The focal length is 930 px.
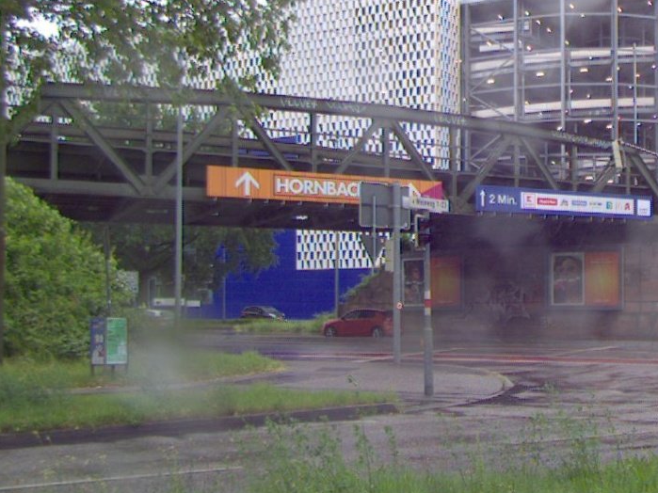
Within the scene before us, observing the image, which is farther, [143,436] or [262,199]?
[262,199]

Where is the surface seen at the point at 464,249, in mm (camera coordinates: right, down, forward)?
(6900, 138, 46398)

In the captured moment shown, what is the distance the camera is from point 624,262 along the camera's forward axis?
136 feet

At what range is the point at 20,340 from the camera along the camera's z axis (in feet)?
74.9

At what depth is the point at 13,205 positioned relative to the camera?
1082 inches

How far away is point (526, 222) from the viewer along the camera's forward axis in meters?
45.6

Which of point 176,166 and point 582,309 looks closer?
point 176,166

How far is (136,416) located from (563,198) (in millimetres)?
29248

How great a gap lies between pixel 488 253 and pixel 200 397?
34.2 meters

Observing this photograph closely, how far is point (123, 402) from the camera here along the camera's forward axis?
40.6ft

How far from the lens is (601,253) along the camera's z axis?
4190 centimetres

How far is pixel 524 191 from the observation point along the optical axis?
37.6 metres

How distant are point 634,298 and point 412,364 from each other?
24.1 m

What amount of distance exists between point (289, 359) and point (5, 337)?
655 cm

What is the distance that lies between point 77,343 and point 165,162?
11735 millimetres

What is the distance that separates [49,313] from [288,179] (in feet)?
41.7

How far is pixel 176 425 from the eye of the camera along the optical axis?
12.2 metres

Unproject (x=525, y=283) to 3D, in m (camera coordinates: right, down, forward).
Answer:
(9.63, 1.73, 44.31)

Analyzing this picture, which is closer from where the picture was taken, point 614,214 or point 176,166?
point 176,166

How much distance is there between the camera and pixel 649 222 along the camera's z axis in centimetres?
4195

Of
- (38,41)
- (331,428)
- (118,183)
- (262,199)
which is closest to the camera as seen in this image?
(331,428)

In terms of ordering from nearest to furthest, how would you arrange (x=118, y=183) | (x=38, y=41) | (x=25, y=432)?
(x=25, y=432)
(x=38, y=41)
(x=118, y=183)

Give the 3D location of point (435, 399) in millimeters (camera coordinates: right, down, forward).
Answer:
(1739, 2378, 14886)
